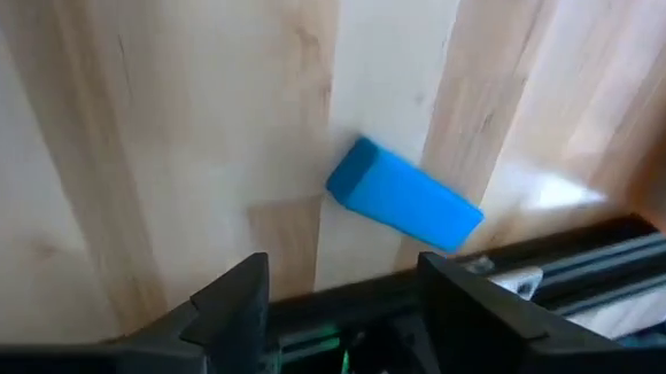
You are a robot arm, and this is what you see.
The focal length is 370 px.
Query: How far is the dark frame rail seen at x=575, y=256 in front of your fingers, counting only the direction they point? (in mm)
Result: 93 mm
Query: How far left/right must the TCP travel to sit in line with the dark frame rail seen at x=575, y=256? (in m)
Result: 0.145 m to the right
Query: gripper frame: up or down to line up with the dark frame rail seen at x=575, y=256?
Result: down
